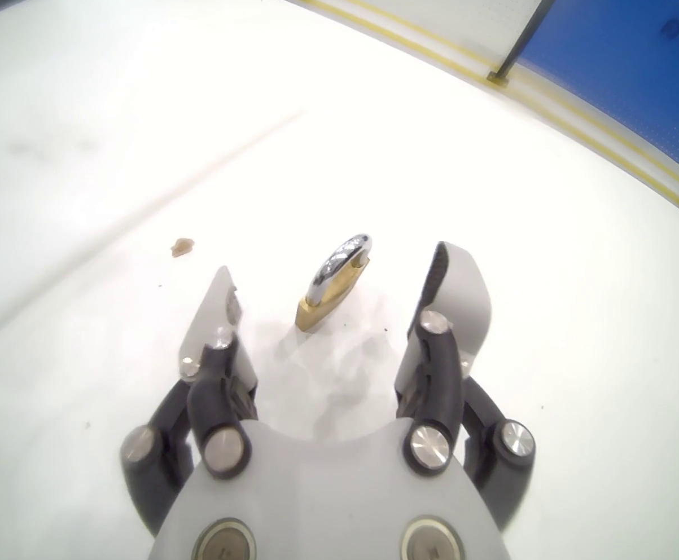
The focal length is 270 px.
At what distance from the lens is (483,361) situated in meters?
0.173

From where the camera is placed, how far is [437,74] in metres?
0.304

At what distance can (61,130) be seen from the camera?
183mm

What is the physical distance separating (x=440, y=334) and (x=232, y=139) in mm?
215

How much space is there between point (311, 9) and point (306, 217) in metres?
2.183

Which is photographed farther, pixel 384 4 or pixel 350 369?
pixel 384 4

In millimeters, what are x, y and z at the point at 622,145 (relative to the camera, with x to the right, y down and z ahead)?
(1759, -829, 1528)

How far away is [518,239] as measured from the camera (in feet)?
0.725

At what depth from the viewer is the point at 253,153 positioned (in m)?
0.207

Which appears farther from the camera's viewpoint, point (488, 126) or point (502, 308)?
point (488, 126)

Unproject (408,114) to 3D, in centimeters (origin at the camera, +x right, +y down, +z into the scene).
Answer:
(6.9, -16.7, 26.4)

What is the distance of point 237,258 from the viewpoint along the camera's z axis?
169 mm

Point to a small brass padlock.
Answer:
(333, 286)

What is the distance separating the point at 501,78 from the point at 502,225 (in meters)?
1.989

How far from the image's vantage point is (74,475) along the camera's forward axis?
0.113 meters

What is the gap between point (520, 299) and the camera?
19.8cm

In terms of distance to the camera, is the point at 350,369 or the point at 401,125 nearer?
the point at 350,369

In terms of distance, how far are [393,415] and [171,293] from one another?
0.466ft
